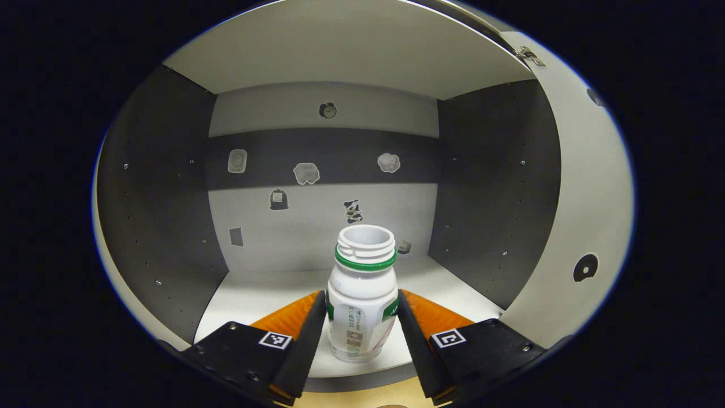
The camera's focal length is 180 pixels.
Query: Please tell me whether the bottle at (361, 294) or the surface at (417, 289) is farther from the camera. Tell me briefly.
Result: The surface at (417, 289), it's more distant.
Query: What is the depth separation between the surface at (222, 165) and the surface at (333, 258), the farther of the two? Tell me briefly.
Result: Roughly 105 millimetres.
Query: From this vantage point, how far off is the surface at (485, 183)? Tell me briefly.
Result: 257 millimetres, roughly.
